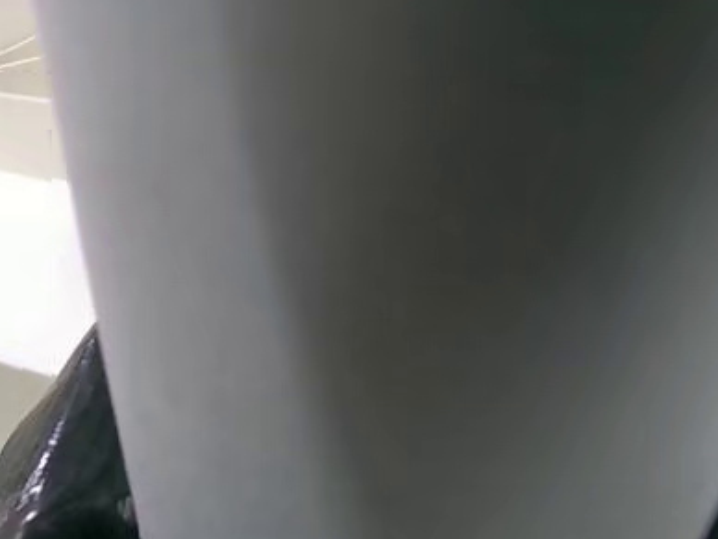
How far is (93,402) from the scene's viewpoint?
0.065 meters

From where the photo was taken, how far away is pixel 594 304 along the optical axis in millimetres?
57

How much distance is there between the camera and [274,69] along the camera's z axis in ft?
0.162

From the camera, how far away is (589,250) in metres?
0.054

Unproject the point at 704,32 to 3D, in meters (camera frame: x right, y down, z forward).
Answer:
(0.022, -0.015, 0.048)

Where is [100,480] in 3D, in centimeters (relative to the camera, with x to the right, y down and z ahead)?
(-2.1, 1.7, 6.1)

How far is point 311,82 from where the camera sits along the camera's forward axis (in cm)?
4.9

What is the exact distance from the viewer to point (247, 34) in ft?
0.161

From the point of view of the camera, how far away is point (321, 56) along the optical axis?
4.8 centimetres

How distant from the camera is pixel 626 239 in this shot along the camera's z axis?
0.055m

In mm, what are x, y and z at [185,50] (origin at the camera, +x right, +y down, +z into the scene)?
(-12, -16, 51)

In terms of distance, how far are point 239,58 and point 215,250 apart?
0.050 feet

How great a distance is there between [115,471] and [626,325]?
0.042 metres

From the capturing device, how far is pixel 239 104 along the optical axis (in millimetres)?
51
